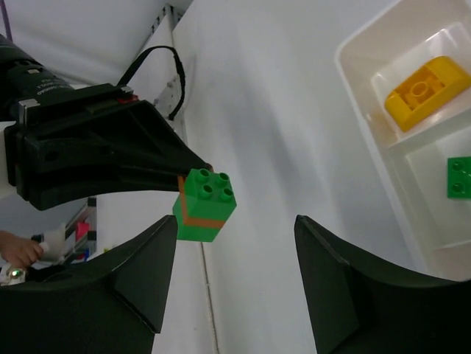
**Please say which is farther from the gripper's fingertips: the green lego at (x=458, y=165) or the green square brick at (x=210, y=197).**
The green lego.

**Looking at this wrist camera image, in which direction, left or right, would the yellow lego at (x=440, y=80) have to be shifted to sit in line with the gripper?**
Left.

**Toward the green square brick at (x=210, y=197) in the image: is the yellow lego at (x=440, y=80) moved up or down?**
Down.

